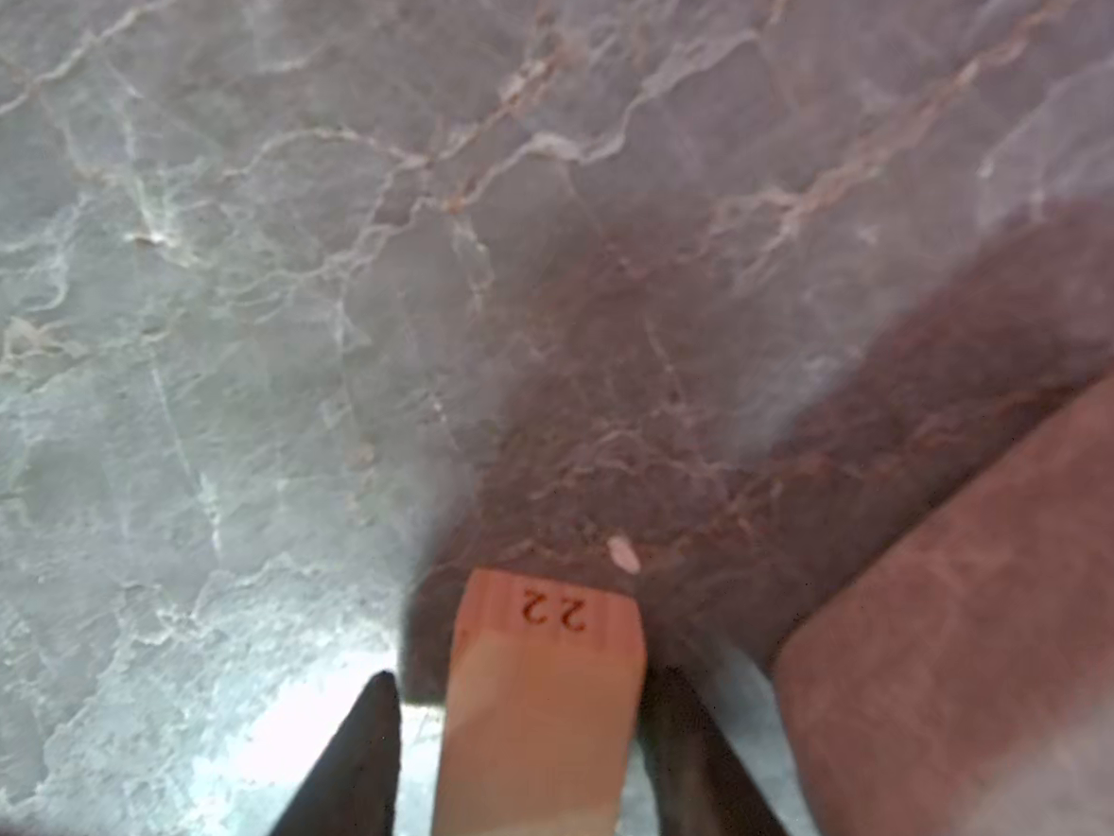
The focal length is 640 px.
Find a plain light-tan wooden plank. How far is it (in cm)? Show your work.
Location: (548, 643)
Endpoints: (443, 749), (624, 771)
Size in the image = sqrt((624 - 443)^2 + (771 - 749)^2) = 182 px
Actual size: about 2.4 cm
Depth = focal length * actual size / size in the image = 640 * 2.4 / 182 = 8.4 cm
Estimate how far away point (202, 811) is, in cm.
10.9
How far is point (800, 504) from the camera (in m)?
0.089
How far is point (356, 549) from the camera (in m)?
0.098
